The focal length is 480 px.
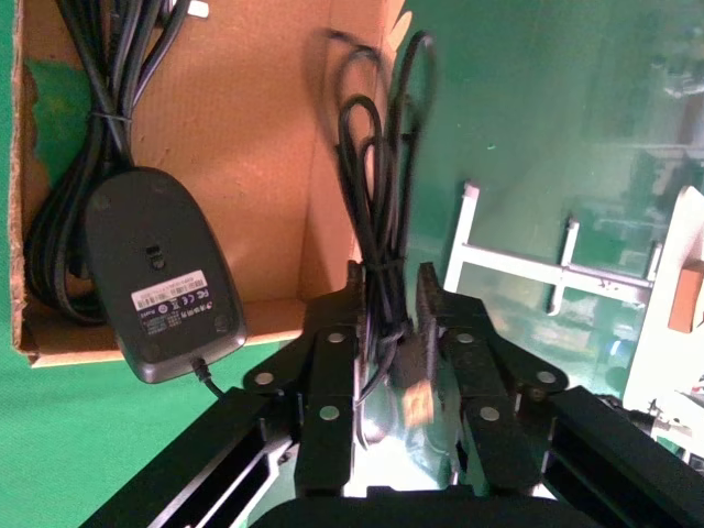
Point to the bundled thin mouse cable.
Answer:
[380,188]

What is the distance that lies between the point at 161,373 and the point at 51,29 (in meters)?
0.166

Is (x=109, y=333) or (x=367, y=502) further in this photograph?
(x=109, y=333)

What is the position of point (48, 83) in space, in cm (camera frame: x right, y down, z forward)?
(-14.2, -8.5, 22.6)

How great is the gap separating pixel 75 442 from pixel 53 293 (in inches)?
3.91

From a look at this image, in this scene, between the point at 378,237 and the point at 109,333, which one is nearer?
the point at 378,237

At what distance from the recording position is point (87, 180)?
232 mm

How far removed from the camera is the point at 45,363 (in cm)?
20.5

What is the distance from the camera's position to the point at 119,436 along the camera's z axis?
0.294 meters

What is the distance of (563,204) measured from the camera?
157.1cm

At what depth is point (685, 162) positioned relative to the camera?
2266mm

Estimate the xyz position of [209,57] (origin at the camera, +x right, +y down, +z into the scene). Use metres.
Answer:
(-0.081, -0.118, 0.275)

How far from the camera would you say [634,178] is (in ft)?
6.224

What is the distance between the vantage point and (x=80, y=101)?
23.6 centimetres

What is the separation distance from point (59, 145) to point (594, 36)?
1616 millimetres

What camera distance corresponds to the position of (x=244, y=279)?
1.061 ft

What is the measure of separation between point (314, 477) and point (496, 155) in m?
1.273

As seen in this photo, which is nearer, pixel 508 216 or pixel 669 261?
pixel 669 261
